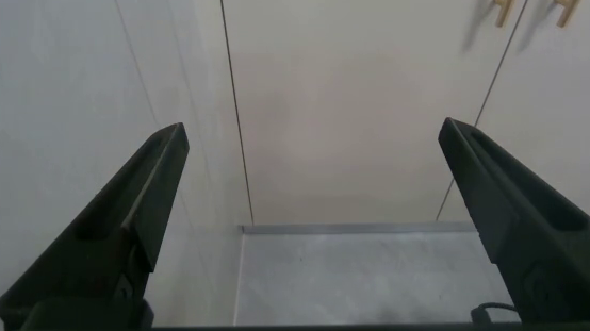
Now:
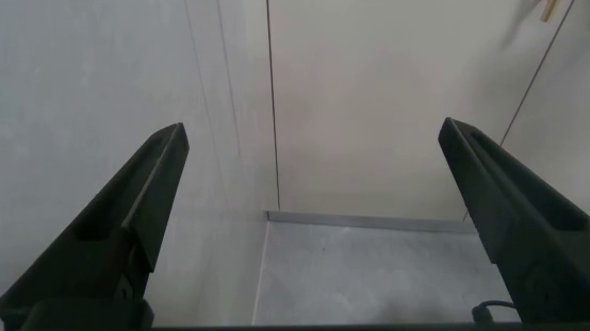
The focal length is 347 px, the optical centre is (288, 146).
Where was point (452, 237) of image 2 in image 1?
[427, 238]
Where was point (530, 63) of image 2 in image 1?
[489, 67]
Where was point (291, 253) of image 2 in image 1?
[268, 266]
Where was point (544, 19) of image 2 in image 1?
[499, 25]
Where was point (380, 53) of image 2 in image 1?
[342, 63]
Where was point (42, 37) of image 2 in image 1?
out of view
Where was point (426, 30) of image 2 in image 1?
[386, 39]
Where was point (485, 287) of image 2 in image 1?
[460, 288]
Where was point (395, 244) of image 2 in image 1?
[372, 249]
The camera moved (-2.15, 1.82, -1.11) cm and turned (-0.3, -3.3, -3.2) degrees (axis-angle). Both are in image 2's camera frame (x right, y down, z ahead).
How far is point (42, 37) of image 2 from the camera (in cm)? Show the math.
Match in image 1: out of view, so can't triangulate
Depth by eye ≈ 13.7 cm
